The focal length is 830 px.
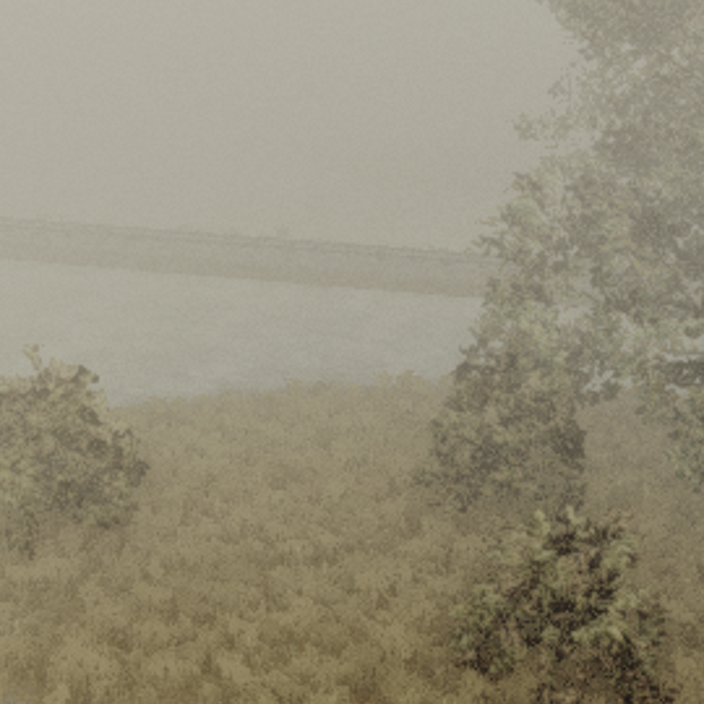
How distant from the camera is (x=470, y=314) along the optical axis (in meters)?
33.6

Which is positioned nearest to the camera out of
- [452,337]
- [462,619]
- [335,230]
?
[462,619]

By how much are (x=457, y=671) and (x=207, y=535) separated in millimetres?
4947

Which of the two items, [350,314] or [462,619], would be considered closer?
[462,619]

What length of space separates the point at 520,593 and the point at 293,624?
3.46 m

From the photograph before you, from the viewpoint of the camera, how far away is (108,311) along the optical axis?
2897 centimetres

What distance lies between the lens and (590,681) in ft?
44.7

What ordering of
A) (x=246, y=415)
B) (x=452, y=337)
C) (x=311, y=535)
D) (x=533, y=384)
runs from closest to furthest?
(x=311, y=535) < (x=533, y=384) < (x=246, y=415) < (x=452, y=337)

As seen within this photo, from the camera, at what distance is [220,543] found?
15353 mm

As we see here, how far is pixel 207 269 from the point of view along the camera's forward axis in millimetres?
34644

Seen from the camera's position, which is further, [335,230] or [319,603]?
[335,230]

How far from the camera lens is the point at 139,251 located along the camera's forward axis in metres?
35.0

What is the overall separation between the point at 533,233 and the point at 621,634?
819 cm

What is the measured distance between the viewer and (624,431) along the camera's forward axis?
23.3m

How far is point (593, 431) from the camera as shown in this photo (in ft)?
76.6

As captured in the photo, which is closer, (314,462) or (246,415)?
(314,462)

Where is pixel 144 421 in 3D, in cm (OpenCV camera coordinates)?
(-504, 158, 1990)

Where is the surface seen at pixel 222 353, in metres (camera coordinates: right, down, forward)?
(-4.14, -0.05, 26.00)

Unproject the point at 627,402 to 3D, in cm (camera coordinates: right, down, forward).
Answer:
(709, 114, 2389)

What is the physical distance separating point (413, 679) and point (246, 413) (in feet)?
30.5
